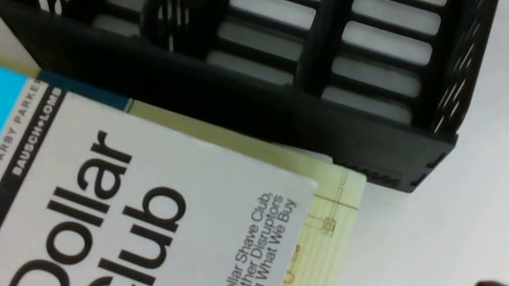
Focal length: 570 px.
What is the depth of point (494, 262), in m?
0.35
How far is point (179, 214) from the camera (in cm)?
22.0
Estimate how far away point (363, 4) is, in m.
0.40
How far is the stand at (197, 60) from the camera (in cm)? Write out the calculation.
Real size: about 25.0 cm
Edges: (34, 60), (481, 60)
Size in the image = 481 - 34 = 447 px
Distance = focal length * real size / size in the image = 570 * 25.0 / 447 = 31.9 cm
